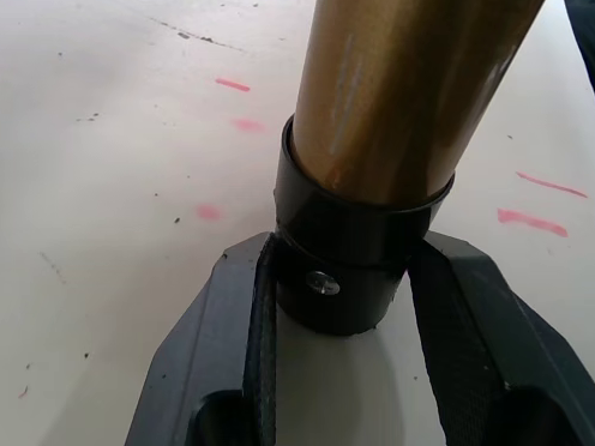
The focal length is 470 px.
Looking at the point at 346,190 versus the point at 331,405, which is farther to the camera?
the point at 331,405

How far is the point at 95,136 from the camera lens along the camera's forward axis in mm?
124

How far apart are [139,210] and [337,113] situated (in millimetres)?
64

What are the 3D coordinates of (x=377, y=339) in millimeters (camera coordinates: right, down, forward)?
(17, 25, 104)

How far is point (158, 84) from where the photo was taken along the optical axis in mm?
144

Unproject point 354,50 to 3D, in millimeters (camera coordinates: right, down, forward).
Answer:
(7, -22, 60)

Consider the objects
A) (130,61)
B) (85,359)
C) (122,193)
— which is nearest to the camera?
(85,359)

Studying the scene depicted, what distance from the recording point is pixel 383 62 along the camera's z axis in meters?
0.059

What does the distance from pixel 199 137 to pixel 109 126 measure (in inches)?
0.96

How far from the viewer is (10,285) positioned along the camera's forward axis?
0.095 meters

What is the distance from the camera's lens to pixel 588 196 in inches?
6.21

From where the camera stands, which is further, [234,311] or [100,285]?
[100,285]

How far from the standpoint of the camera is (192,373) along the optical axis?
6.1 cm

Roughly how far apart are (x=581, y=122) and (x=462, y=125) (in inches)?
6.15

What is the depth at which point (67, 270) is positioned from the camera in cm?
9.9

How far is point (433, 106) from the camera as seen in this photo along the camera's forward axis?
6.2 centimetres

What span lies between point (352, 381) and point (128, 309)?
1.86 inches

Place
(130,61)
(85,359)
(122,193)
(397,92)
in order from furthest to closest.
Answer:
1. (130,61)
2. (122,193)
3. (85,359)
4. (397,92)

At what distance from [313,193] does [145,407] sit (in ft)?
0.125

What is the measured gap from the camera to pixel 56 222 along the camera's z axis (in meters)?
0.106

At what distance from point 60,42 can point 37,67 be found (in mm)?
15

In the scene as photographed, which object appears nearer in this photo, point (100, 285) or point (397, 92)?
point (397, 92)

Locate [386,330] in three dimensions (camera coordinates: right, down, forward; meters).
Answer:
(0.020, 0.024, 0.106)
